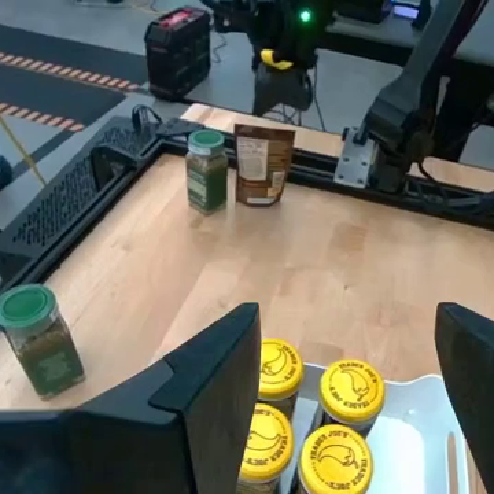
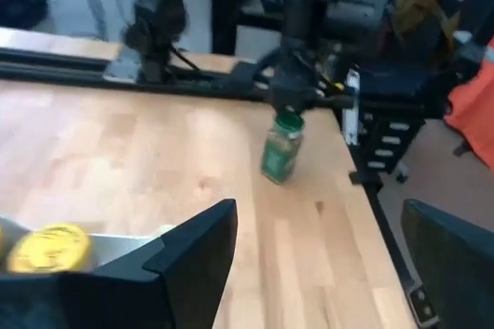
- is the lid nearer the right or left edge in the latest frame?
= left
